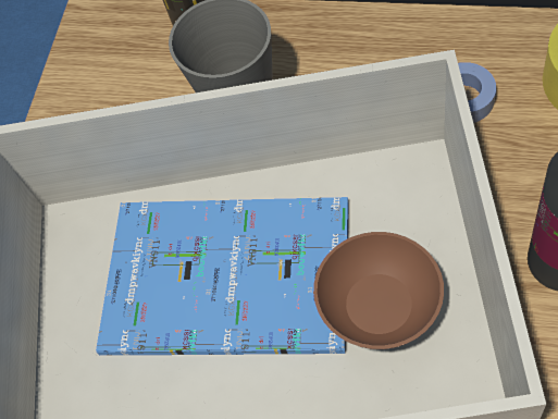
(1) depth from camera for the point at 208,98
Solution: approximately 0.704m
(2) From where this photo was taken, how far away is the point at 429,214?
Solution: approximately 0.752m
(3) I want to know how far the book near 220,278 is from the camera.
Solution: approximately 0.743m
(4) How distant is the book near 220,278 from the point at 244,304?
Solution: approximately 0.034m
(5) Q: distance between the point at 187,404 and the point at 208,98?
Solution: approximately 0.251m
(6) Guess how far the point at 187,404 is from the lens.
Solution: approximately 0.702m
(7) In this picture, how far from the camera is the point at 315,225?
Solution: approximately 0.753m
